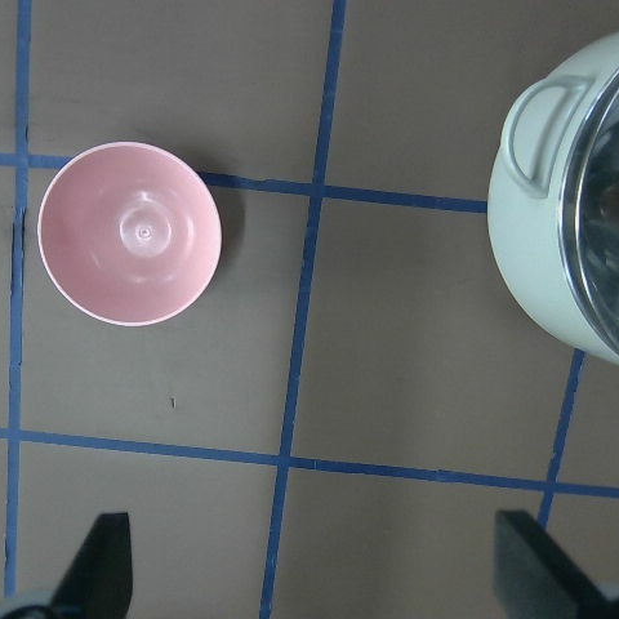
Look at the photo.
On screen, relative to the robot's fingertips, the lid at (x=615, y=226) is higher.
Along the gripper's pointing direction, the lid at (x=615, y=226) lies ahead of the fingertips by 11.3 inches.
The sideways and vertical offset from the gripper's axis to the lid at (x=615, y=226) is 9.7 inches to the right and 3.6 inches up.
